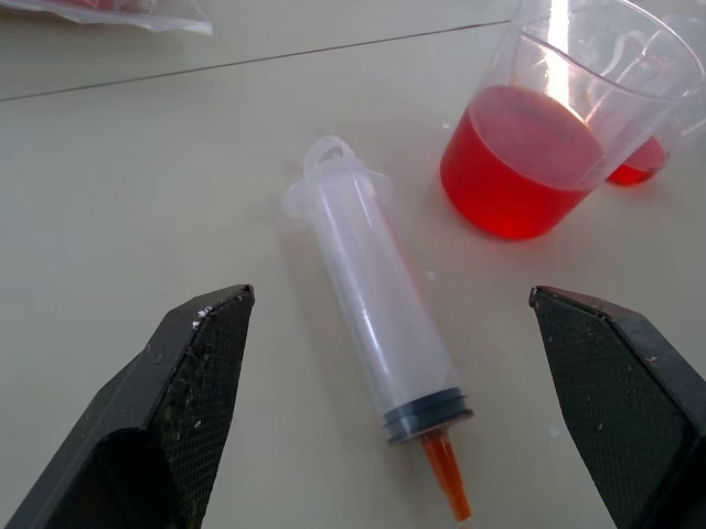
the depth at the surface at (624, 462), in cm?
6.8
How much is the distance from the surface at (211, 344) to the surface at (427, 323), in cm?
11.7
How far does the surface at (204, 332) sit from the surface at (189, 442), in cm?
1.7
Which is farther from the spot the photo was taken from, the surface at (634, 144) or the surface at (211, 344)?
surface at (634, 144)
What distance is the surface at (156, 352) from the camera at, in cm?
6.6
